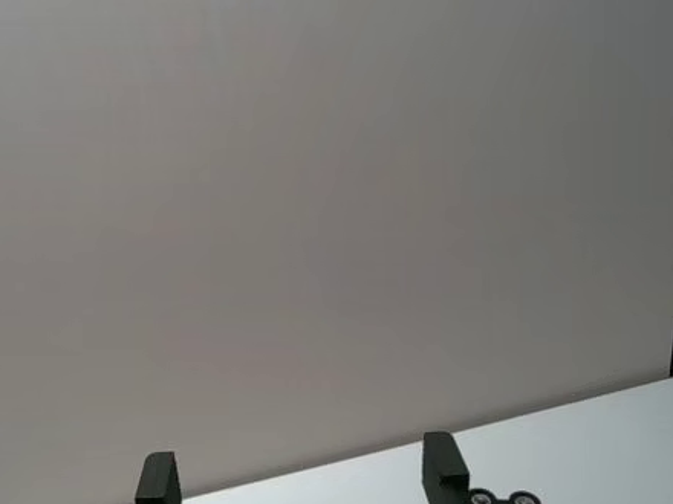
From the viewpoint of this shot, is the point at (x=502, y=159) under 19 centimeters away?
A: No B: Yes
A: No
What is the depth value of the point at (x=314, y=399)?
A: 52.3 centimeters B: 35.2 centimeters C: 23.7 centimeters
A: 52.3 centimeters
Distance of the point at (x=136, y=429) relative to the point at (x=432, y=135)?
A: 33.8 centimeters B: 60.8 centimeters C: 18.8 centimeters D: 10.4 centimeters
A: 33.8 centimeters
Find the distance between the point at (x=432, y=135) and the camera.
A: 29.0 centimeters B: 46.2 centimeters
B: 46.2 centimeters
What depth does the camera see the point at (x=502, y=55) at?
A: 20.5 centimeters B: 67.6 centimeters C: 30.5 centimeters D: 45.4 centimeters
D: 45.4 centimeters
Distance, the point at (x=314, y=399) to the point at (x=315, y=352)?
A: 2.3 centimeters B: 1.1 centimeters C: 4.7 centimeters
C: 4.7 centimeters
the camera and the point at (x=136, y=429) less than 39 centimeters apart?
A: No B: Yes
A: No
